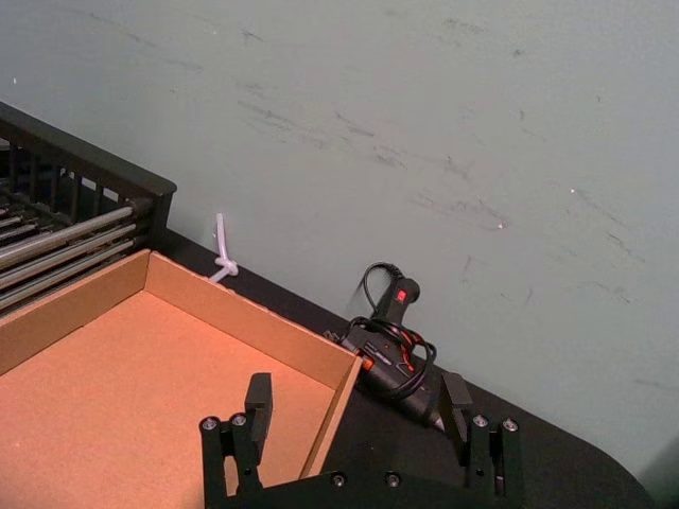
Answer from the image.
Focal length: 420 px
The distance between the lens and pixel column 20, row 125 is 35.4cm.
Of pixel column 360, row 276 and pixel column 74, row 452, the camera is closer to pixel column 74, row 452.
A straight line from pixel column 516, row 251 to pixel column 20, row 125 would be 44.2cm long.
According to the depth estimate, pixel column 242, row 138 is 41.1cm from the camera.
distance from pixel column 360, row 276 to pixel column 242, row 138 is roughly 17.9cm
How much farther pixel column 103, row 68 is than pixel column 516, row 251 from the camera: 6.7cm.
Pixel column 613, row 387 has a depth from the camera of 38.5cm.
